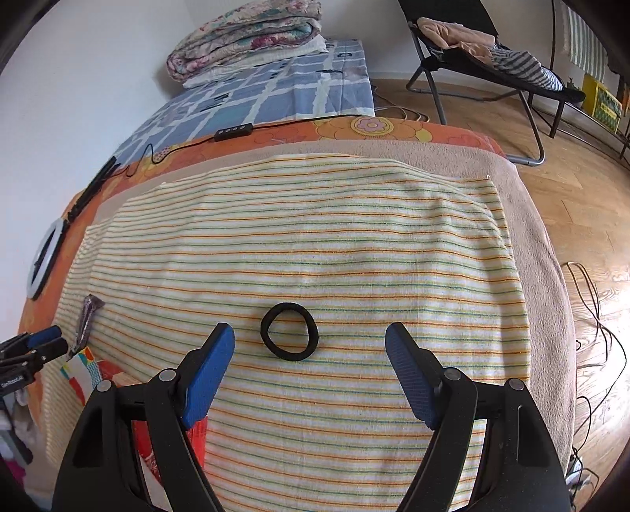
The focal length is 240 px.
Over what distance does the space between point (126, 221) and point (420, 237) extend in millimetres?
346

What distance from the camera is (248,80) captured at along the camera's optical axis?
63.3cm

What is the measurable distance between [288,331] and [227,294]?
0.058 meters

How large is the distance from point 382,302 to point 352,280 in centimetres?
2.5

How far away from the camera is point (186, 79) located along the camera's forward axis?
2.607 feet

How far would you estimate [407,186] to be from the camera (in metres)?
0.191

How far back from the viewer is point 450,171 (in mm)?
200

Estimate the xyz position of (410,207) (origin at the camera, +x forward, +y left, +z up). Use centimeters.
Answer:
(18.2, -8.2, 4.4)

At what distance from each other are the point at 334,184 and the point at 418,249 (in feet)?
0.306

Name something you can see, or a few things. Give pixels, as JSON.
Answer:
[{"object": "black hair band", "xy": [288, 332]}, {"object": "black chair", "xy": [464, 60]}]

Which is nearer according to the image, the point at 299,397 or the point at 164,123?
the point at 299,397

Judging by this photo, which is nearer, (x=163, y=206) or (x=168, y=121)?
(x=163, y=206)

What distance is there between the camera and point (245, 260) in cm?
18.8

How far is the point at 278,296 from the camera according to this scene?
0.168 meters

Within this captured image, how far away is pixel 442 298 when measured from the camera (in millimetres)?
144

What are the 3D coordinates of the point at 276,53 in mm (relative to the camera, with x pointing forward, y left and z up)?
(735, 141, 875)

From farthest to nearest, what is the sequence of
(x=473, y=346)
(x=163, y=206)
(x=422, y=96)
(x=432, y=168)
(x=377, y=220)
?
(x=422, y=96) > (x=163, y=206) > (x=432, y=168) > (x=377, y=220) > (x=473, y=346)

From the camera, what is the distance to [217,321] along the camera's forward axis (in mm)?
167
